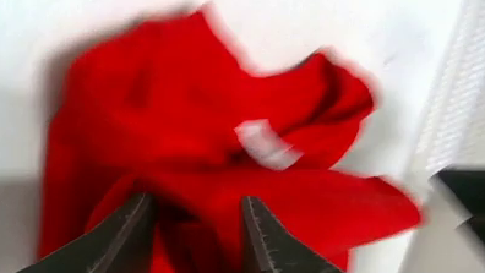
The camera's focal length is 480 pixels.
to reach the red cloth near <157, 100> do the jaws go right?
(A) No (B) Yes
A
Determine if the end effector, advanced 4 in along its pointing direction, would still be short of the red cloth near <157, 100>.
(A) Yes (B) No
B
